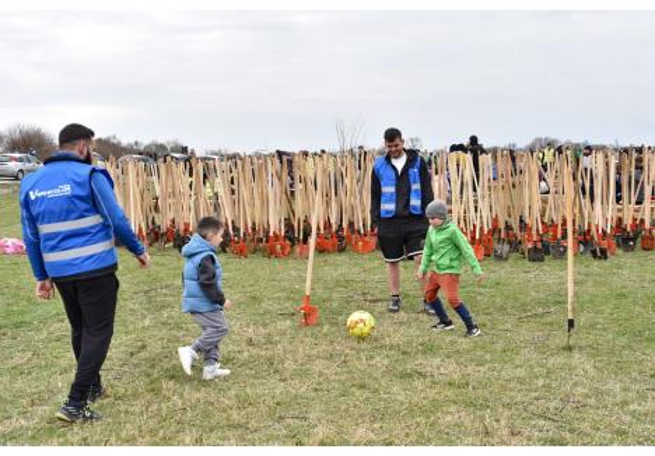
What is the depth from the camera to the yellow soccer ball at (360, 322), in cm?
647.7
